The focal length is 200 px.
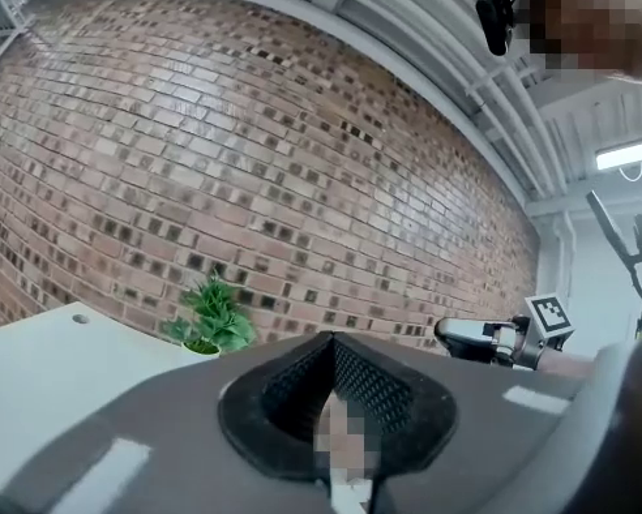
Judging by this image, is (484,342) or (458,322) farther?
(458,322)

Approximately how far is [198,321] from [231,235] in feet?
0.94

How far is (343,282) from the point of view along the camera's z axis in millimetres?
758

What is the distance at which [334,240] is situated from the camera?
29.19 inches

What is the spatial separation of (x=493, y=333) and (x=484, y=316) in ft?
4.68

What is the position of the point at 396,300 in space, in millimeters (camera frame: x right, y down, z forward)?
(338, 202, 853)

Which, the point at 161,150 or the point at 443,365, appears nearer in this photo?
the point at 443,365

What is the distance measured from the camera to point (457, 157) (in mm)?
1046

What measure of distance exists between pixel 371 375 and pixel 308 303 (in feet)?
2.14

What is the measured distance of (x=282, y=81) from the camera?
0.65 meters

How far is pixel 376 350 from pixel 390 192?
2.866 ft

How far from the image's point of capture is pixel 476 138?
116.1cm

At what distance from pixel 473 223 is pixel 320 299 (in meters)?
1.13

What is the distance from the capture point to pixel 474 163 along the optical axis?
1.13m

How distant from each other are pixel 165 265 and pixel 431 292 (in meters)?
1.15

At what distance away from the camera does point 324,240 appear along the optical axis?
0.73 meters

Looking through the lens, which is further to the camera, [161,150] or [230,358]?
[161,150]

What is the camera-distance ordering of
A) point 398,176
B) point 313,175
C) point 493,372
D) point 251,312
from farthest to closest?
point 398,176, point 313,175, point 251,312, point 493,372

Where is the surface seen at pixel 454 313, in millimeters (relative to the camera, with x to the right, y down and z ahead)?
(790, 351, 1020)

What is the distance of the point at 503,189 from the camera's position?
4.330ft

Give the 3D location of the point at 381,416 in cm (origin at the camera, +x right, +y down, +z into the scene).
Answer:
(2.3, 6.4, 6.5)

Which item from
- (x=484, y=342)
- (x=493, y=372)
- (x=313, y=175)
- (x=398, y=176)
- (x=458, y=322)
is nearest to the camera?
(x=493, y=372)

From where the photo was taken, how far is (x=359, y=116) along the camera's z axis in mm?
777
